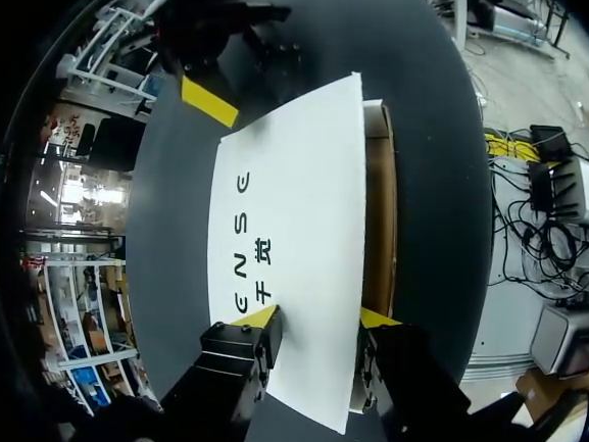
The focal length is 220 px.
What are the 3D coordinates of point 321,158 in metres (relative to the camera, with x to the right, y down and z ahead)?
(0.013, -0.032, 0.105)

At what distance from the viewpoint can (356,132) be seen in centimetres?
9.2

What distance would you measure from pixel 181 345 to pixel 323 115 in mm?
379

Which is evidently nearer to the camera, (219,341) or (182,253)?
(219,341)

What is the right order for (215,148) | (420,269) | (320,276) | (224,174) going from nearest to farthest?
1. (320,276)
2. (420,269)
3. (224,174)
4. (215,148)

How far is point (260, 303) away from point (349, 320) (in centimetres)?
6.4

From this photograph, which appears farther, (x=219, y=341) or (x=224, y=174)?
(x=224, y=174)

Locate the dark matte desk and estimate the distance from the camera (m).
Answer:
(438, 205), 0.124 m

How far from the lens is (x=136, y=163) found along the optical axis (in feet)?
1.554

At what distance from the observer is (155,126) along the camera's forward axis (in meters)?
0.425

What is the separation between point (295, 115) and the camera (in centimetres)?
12.0

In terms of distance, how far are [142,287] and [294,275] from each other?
17.70 inches

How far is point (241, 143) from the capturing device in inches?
6.28

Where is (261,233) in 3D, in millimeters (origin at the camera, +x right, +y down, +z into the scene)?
(-20, 8, 133)

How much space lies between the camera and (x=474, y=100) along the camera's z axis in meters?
0.107

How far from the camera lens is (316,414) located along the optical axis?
0.097 metres

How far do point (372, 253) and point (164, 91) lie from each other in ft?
2.197

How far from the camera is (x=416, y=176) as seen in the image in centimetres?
13.3
